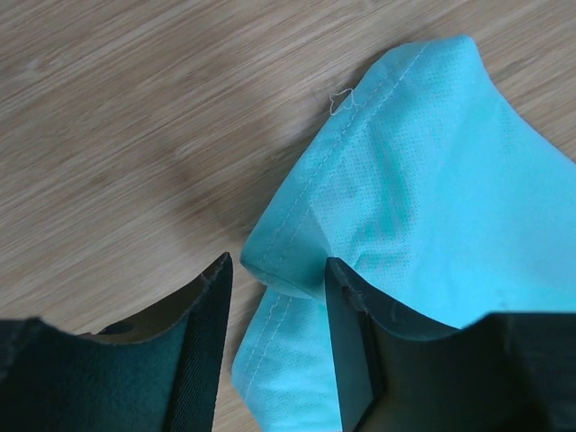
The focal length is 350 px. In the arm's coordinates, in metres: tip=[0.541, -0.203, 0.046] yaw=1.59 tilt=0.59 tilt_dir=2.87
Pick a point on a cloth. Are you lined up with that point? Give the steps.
Cloth: at (427, 184)
Where the gripper would land: (280, 261)
Gap right in the picture ≈ 0.061 m
Gap up in the picture ≈ 0.031 m
Picture right, in the arm's axes = (cos(yaw), sin(yaw)) = (cos(1.59), sin(1.59)) = (-0.019, 1.000)
Picture up, in the arm's axes = (-sin(yaw), cos(yaw)) = (-1.000, -0.019)
Move = gap right * picture right + gap up * picture up = 0.061 * (-0.019, 1.000) + 0.031 * (-1.000, -0.019) = (-0.032, 0.060) m
Goal = tip + move = (0.541, -0.203) + (-0.032, 0.060) = (0.509, -0.143) m
Distance to move = sqrt((-0.032)^2 + 0.060^2) = 0.068 m
Lined up (within 0.02 m)? 0.068 >= 0.02, so no
